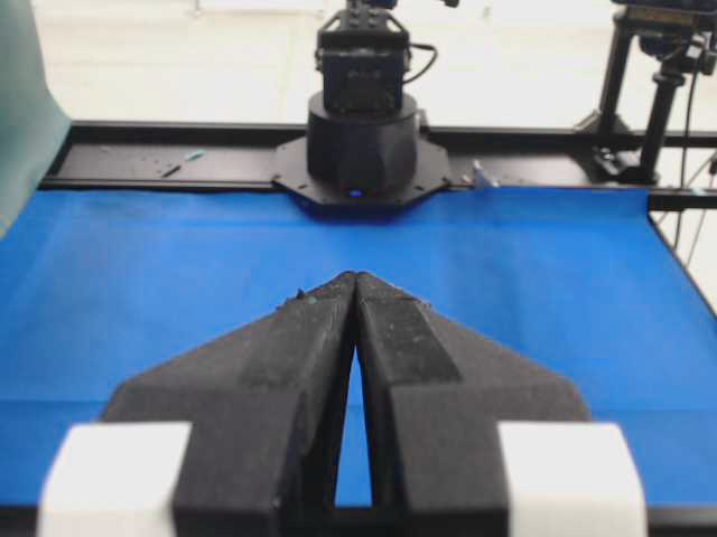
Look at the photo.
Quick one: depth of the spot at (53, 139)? 0.867m
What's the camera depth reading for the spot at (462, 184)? 0.797m
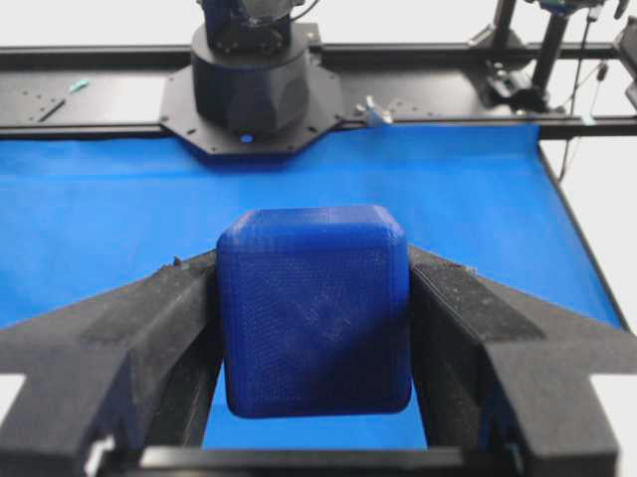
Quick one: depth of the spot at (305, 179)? 0.651m
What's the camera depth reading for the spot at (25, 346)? 0.091m
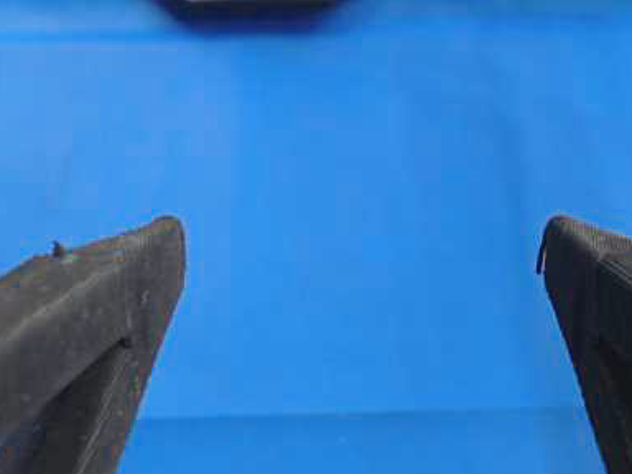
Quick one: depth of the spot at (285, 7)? 0.638m
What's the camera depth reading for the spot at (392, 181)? 0.570m
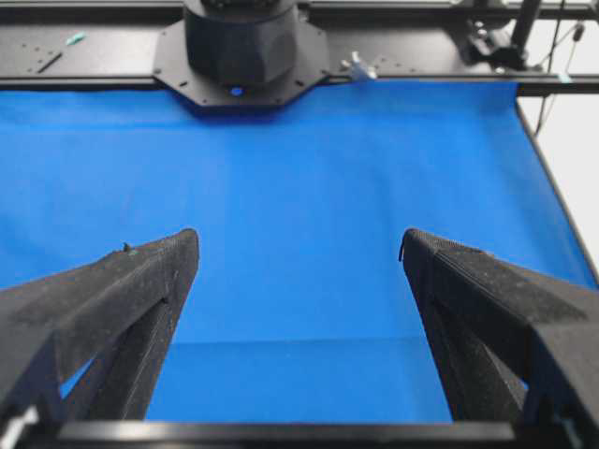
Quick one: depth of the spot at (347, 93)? 0.665m
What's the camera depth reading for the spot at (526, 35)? 0.754m
